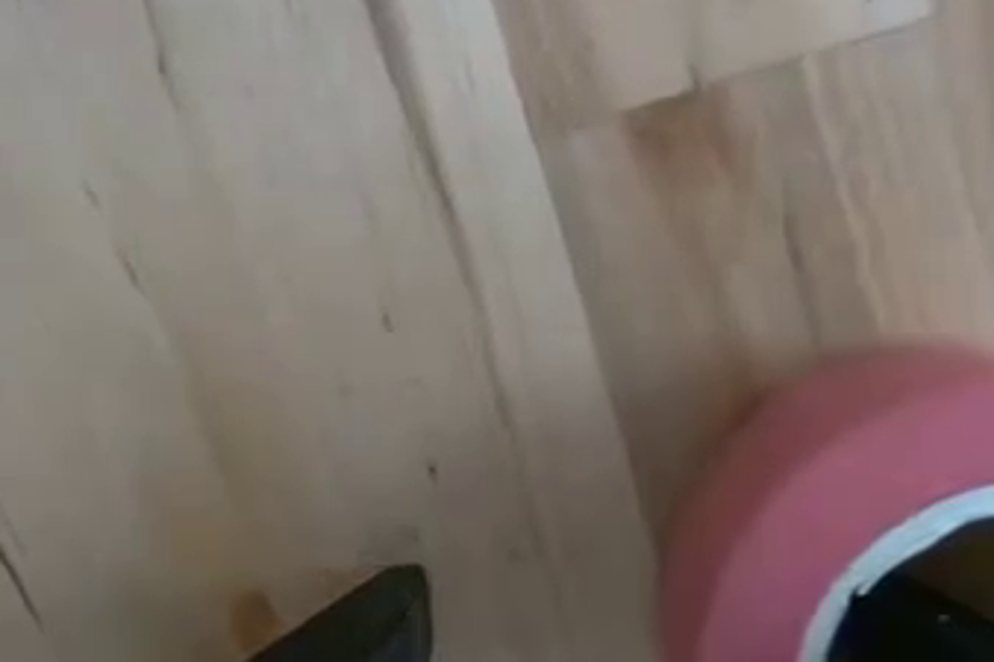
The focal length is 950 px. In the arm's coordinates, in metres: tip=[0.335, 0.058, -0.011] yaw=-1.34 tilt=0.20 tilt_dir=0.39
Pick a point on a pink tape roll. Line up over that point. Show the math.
Pink tape roll: pixel (916, 428)
Spot straight below the gripper: (650, 601)
Offset right in the image ≈ 0.022 m
Offset up in the image ≈ 0.024 m
Image right, in the arm's axes = (cos(yaw), sin(yaw)) = (cos(-1.34), sin(-1.34)) = (0.229, -0.973)
Image up, in the arm's axes = (-sin(yaw), cos(yaw)) = (0.973, 0.229)
Move = offset right × image right + offset up × image up = 0.022 × (0.229, -0.973) + 0.024 × (0.973, 0.229) = (0.028, -0.016) m
Target = tip + move = (0.335, 0.058) + (0.028, -0.016) = (0.363, 0.042) m
Distance to move = √(0.028² + (-0.016)²) = 0.032 m
Lined up before the move (within 0.02 m)? 0.032 ≥ 0.02, so no
